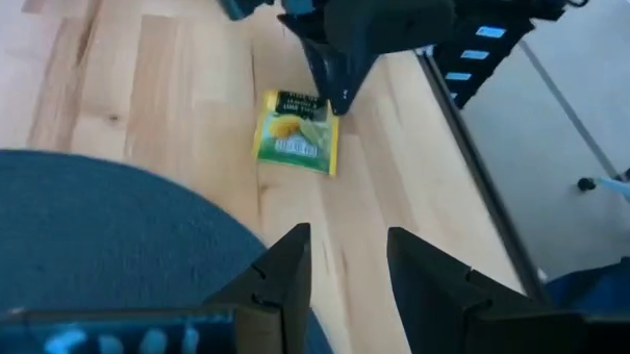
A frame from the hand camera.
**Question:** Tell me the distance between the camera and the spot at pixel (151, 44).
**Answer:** Approximately 29.1 cm.

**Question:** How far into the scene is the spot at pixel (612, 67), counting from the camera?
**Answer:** The camera is 205.7 cm from the spot at pixel (612, 67).

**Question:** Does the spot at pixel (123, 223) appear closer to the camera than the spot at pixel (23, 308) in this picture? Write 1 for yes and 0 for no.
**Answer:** 0

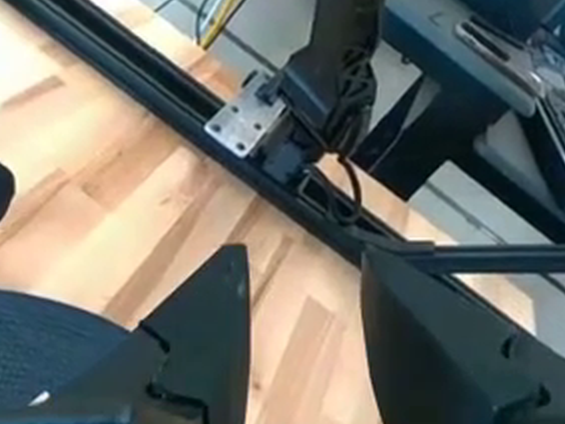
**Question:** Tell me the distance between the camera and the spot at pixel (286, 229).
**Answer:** Approximately 62.7 cm.

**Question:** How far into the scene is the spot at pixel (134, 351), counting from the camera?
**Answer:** The camera is 7.0 cm from the spot at pixel (134, 351).

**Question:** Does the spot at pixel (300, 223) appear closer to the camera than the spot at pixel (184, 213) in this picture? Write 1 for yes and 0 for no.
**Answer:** 0

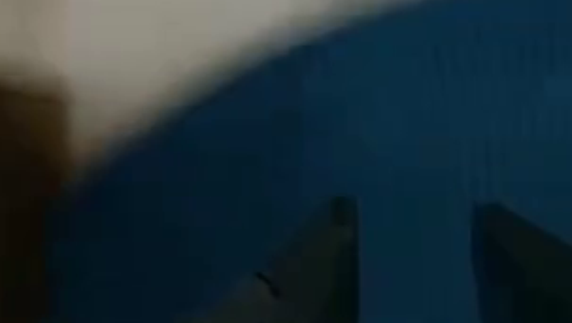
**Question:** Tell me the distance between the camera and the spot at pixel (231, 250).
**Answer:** Approximately 14.5 cm.

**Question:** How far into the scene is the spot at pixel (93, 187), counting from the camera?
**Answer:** The camera is 14.6 cm from the spot at pixel (93, 187).

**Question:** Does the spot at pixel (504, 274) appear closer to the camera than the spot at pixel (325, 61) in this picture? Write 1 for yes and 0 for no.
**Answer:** 1

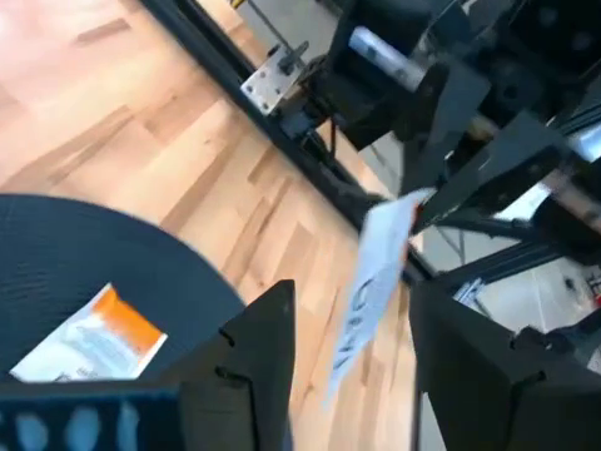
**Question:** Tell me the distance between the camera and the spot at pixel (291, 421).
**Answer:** Approximately 38.9 cm.

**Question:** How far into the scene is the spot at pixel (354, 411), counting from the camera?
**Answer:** The camera is 45.6 cm from the spot at pixel (354, 411).

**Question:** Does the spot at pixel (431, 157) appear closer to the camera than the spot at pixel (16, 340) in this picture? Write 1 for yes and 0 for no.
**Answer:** 1

